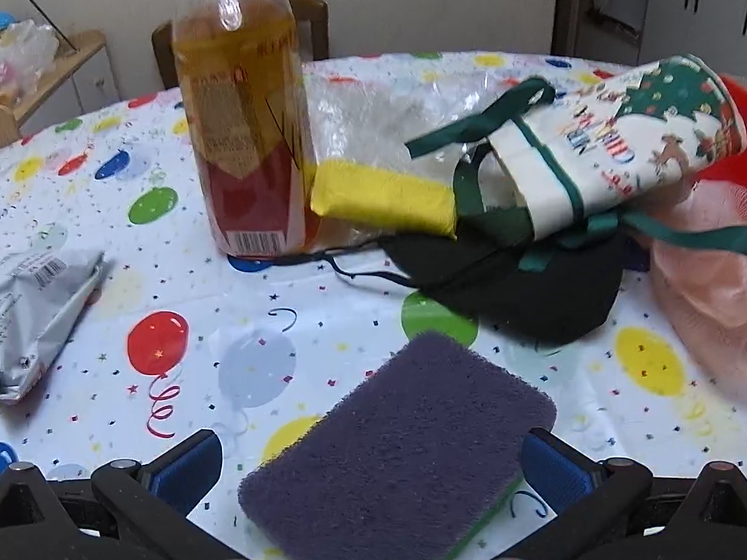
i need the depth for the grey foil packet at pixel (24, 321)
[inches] ~8.5 in
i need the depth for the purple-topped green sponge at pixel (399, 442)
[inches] ~6.4 in
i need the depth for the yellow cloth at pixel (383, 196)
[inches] ~10.4 in
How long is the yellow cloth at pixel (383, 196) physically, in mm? ~88 mm
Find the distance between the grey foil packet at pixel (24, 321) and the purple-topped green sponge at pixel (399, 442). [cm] ~22.2 cm
